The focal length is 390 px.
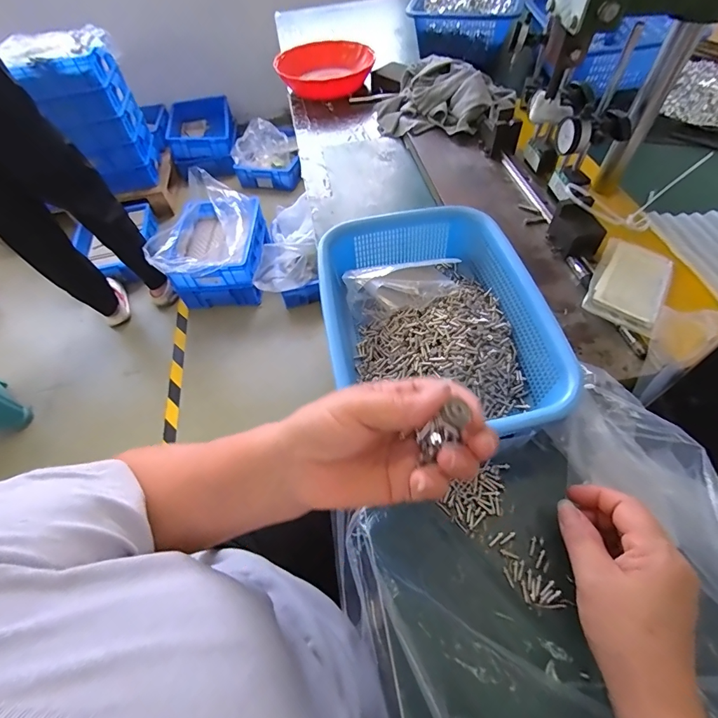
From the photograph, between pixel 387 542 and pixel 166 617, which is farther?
pixel 387 542

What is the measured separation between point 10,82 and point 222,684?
142.9 centimetres

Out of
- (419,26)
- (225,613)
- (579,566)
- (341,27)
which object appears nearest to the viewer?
(225,613)

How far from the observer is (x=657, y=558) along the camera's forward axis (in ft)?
0.799

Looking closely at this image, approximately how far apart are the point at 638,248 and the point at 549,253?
10.3 centimetres

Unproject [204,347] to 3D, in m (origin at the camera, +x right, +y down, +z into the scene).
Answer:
(-0.587, -0.042, 1.502)

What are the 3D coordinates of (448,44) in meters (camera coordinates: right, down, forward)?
(0.195, -0.683, 0.856)

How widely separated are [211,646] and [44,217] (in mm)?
1609

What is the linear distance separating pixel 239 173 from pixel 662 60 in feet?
6.464

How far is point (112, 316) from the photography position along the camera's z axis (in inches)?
61.83

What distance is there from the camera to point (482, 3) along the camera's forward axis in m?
0.896

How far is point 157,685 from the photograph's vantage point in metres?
0.176

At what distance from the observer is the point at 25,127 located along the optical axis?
1.080m

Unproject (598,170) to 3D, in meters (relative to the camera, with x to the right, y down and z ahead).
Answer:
(0.338, -0.266, 0.558)

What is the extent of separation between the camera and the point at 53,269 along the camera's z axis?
1.450 metres

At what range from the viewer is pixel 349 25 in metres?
1.205

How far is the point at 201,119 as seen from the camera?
7.459 ft

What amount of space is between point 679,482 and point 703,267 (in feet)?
1.001

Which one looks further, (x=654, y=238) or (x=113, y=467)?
(x=654, y=238)

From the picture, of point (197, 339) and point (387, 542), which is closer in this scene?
point (387, 542)

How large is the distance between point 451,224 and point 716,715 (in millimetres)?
466

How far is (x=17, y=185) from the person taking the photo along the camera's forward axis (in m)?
1.196

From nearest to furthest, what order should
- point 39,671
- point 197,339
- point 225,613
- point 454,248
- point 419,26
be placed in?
point 39,671 → point 225,613 → point 454,248 → point 419,26 → point 197,339
